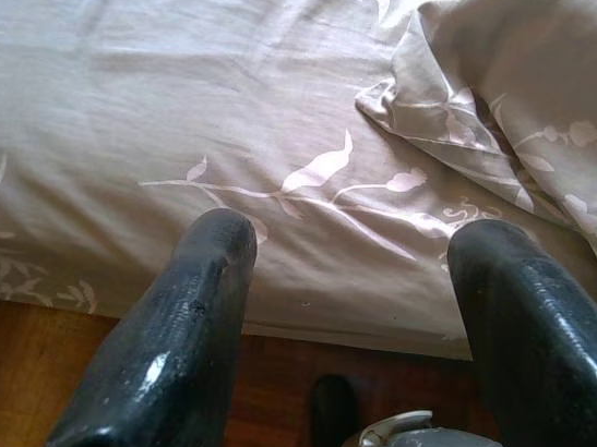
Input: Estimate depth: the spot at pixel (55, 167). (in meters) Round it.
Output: 0.30 meters.
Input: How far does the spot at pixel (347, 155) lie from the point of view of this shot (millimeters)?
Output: 301 millimeters.
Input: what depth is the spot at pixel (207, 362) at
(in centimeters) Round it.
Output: 6 centimeters.
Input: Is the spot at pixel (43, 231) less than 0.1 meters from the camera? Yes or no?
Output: No.
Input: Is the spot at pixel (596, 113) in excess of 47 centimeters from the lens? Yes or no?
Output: No.
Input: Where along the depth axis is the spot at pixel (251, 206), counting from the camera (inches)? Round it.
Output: 12 inches.
